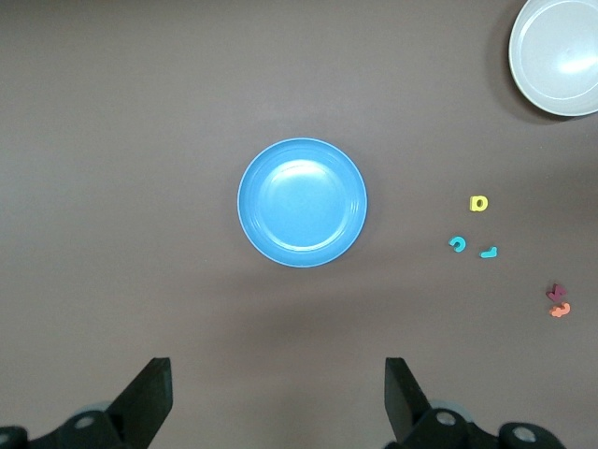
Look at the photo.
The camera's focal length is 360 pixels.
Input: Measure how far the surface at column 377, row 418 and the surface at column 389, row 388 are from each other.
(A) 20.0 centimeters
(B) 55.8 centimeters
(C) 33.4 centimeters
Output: B
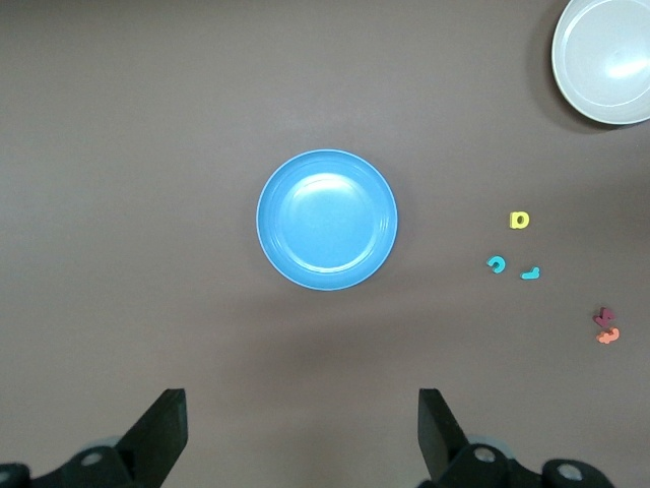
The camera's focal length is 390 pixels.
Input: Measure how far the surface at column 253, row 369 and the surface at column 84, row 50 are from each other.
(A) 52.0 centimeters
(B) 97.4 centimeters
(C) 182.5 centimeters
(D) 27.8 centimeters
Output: A
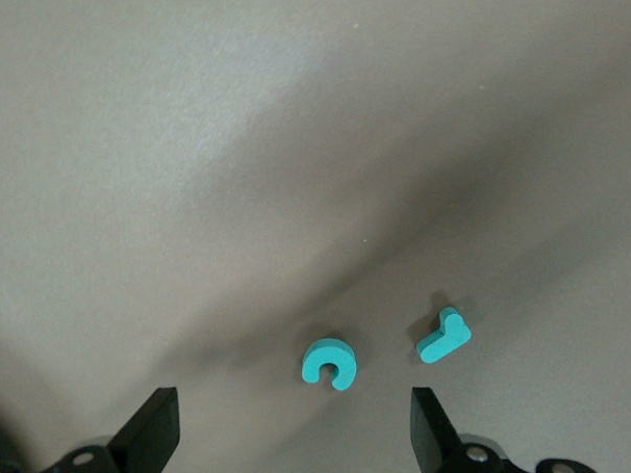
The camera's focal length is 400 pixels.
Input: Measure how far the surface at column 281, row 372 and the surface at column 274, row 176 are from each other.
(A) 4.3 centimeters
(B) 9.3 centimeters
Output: B
